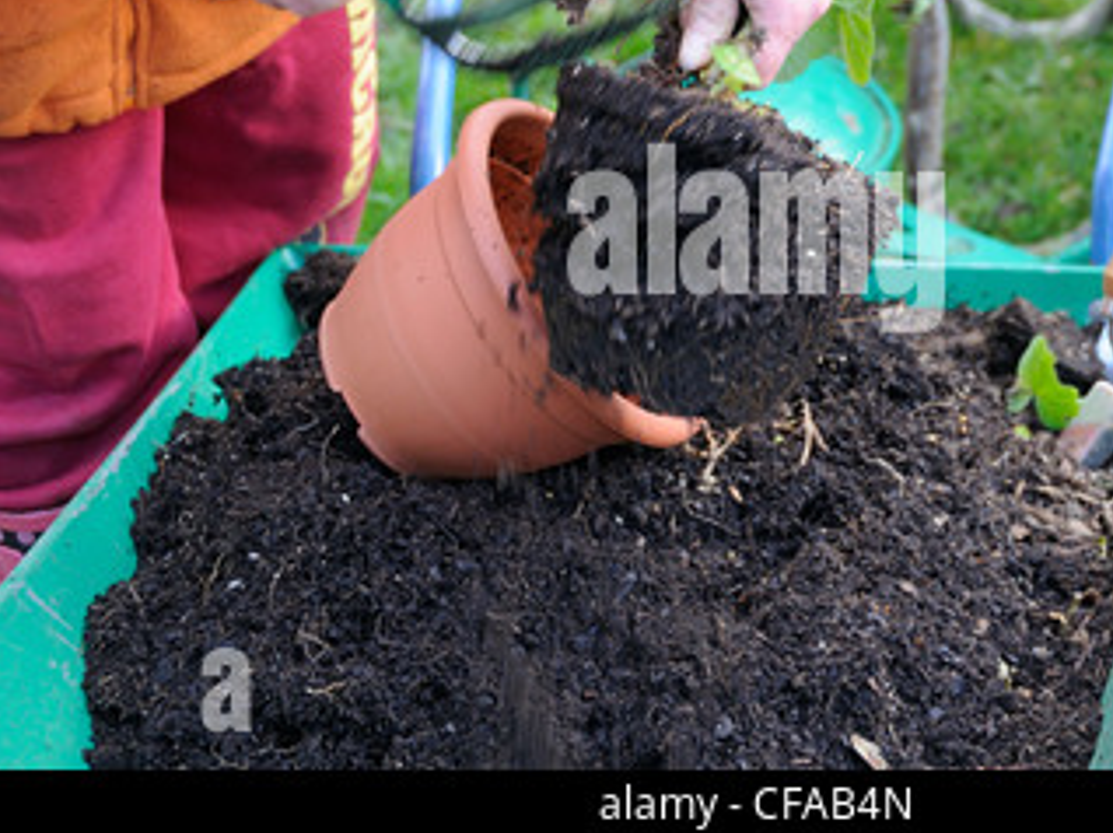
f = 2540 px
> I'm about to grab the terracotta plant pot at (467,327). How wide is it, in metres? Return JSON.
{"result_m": 0.19}
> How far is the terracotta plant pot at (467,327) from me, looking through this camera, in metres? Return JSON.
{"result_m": 1.24}
